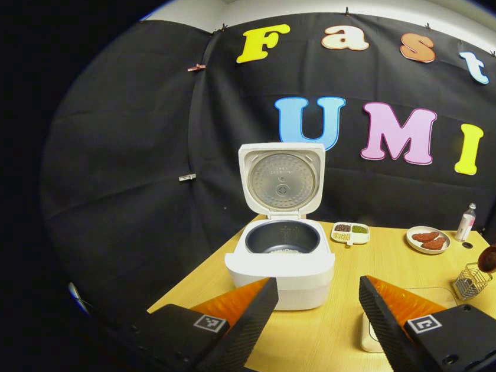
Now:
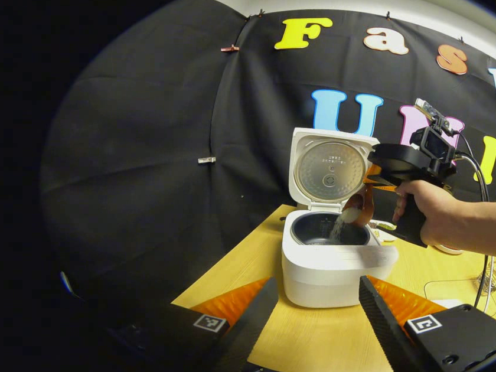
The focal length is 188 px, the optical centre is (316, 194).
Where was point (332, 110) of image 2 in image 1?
[296, 117]
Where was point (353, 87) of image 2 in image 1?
[314, 91]
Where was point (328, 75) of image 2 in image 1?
[288, 82]
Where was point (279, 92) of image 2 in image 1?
[244, 105]
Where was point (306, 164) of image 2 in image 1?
[257, 177]
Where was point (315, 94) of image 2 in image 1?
[278, 104]
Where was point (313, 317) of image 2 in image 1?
hidden
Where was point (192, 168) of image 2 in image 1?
[174, 186]
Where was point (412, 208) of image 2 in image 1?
moved
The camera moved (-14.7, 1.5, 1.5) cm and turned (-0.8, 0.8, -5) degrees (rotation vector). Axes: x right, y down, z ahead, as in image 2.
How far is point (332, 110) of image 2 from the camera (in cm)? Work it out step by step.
Same point in image 1: (296, 117)
Lens distortion: too large to triangulate
Depth ≈ 80.3 cm
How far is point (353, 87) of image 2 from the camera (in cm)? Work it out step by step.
Same point in image 1: (314, 91)
Lens distortion: too large to triangulate
Depth ≈ 74.7 cm
